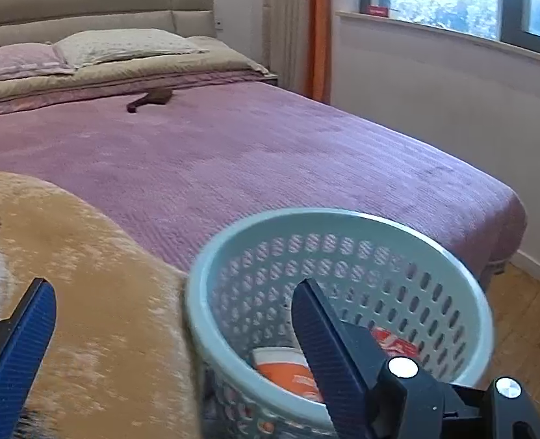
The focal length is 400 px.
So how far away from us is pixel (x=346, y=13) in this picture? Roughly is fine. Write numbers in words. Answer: two thousand seventy-seven millimetres
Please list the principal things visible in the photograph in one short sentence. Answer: The photograph shows a bed with pillows and a purple cover, a perforated basket with items inside, a tan furry surface, a curtain, a window, a wooden floor and parts of a black gripper.
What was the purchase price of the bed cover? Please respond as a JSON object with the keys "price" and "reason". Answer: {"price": null, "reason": "The price cannot be determined from the photograph."}
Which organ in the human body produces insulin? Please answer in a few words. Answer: The pancreas
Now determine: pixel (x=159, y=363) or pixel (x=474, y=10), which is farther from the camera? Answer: pixel (x=474, y=10)
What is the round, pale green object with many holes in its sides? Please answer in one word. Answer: Basket
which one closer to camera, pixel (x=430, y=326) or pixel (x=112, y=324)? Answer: pixel (x=112, y=324)
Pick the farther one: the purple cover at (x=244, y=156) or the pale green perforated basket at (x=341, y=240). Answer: the purple cover
